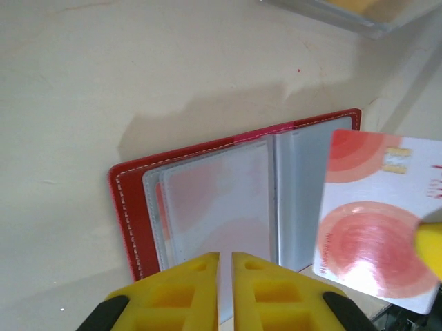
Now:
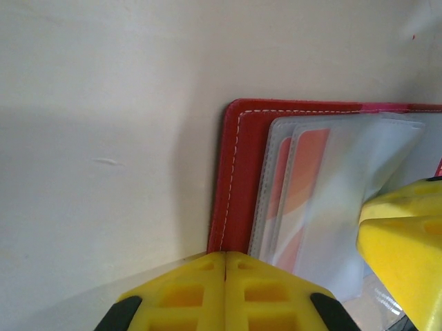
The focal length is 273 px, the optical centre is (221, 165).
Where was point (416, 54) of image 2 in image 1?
[307, 81]
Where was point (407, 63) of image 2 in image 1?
[299, 89]
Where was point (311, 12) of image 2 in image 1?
[192, 65]
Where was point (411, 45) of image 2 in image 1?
[299, 75]
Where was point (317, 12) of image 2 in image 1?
[198, 65]
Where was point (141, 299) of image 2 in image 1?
on the gripper
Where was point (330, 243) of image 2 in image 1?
[255, 239]
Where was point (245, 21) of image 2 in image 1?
[137, 79]
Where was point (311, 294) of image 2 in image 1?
on the gripper
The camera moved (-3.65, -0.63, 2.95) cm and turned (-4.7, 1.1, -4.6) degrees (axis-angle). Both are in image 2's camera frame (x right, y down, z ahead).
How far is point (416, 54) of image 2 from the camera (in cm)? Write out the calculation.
In image 1: (307, 81)
Lens distortion: small
Corrected for the turn = (307, 81) rotated by (4.7, -1.1, 4.6) degrees = (311, 64)
Parallax in x = 311 - 416 = -105 px
Pixels from centre = 311 - 221 = 90 px
Depth = (focal length * move right - pixels from centre * move ahead) / parallax = (273 * (-3.65) - 90 * 2.95) / (-105) = (-996.45 - 265.5) / (-105) = -1261.95 / (-105) = 12.0 cm
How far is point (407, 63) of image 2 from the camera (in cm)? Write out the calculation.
In image 1: (299, 89)
Lens distortion: small
Corrected for the turn = (299, 89) rotated by (4.7, -1.1, 4.6) degrees = (302, 71)
Parallax in x = 302 - 407 = -105 px
Pixels from centre = 302 - 221 = 81 px
Depth = (focal length * move right - pixels from centre * move ahead) / parallax = (273 * (-3.65) - 81 * 2.95) / (-105) = (-996.45 - 238.95) / (-105) = -1235.4 / (-105) = 11.8 cm
